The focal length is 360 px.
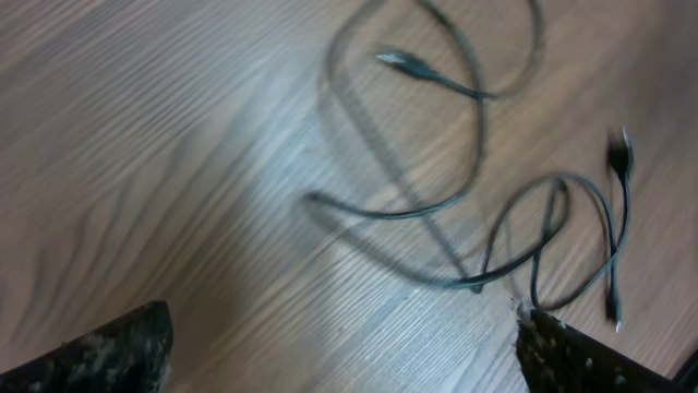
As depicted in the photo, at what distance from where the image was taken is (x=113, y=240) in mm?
230

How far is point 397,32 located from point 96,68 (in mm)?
207

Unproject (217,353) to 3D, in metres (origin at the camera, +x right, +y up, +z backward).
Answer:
(-0.095, -0.111, -0.252)

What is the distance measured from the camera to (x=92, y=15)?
0.720 feet

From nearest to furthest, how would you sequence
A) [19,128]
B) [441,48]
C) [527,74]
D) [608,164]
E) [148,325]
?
[148,325] → [19,128] → [441,48] → [527,74] → [608,164]

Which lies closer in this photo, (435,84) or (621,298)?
(435,84)

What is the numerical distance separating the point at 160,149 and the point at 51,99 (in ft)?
0.222

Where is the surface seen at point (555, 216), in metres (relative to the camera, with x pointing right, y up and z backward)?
(0.186, -0.018, -0.320)

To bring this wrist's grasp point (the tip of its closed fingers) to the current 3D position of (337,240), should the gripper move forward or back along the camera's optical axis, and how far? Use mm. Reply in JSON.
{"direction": "forward", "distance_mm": 174}

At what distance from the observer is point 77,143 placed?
22.2 cm

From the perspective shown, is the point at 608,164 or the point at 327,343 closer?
the point at 327,343

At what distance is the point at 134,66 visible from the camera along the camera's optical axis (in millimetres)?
227

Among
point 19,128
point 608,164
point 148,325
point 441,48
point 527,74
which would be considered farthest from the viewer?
point 608,164

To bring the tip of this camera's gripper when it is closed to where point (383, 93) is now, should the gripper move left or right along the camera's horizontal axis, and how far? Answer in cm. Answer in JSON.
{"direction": "right", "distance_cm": 2.6}

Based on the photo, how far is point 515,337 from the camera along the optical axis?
31.7cm

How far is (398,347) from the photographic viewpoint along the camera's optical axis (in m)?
0.288

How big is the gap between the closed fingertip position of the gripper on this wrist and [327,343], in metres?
0.194

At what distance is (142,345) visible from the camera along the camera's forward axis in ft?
0.268

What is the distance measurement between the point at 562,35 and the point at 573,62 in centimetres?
2.6

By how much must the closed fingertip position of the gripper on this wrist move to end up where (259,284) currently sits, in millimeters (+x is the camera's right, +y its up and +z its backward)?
(-65, -29, -161)

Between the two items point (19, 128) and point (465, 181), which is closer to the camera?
point (19, 128)

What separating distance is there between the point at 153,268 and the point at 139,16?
0.164 meters

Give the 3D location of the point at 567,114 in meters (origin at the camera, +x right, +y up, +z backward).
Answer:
(0.195, 0.074, -0.316)

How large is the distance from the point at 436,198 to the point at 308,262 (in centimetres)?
11.5

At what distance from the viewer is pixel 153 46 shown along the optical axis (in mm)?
229

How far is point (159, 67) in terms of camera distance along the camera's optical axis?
0.231 m

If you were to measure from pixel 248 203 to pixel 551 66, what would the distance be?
28.1 cm
